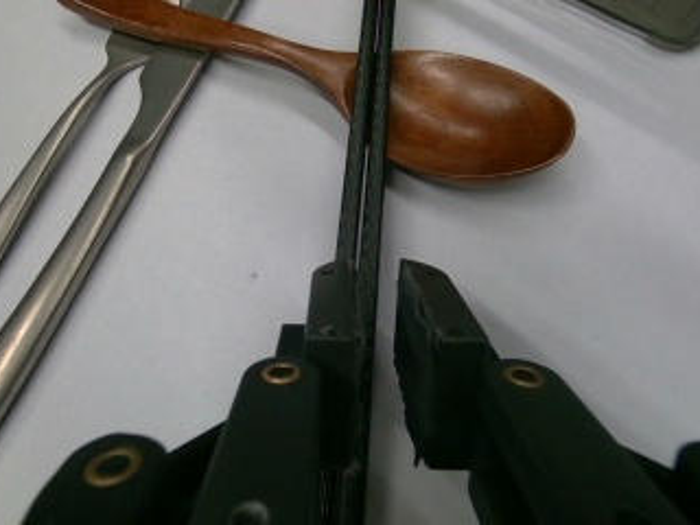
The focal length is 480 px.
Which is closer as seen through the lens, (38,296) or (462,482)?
(462,482)

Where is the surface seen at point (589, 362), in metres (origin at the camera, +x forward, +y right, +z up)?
(0.122, 0.060, -0.025)

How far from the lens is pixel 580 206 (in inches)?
5.43

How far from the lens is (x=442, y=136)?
0.134 m

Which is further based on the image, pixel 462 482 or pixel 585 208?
pixel 585 208

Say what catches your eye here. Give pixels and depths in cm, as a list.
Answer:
- black chopsticks (366,141): 13.1 cm
- wooden spoon (456,108): 13.6 cm

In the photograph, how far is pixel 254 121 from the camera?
0.497ft

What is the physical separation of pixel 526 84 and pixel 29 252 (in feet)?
0.503

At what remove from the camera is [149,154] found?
148 mm

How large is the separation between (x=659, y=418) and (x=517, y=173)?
0.069 meters

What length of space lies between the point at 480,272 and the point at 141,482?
10.0cm

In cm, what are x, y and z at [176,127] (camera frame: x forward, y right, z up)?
(15.3, -5.7, 4.4)

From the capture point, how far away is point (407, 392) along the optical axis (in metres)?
0.086

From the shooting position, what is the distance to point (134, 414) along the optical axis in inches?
4.68

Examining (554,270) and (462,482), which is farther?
(554,270)

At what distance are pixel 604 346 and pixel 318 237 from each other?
0.261 feet

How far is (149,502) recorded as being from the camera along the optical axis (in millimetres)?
49

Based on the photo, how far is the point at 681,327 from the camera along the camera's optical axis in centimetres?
12.5
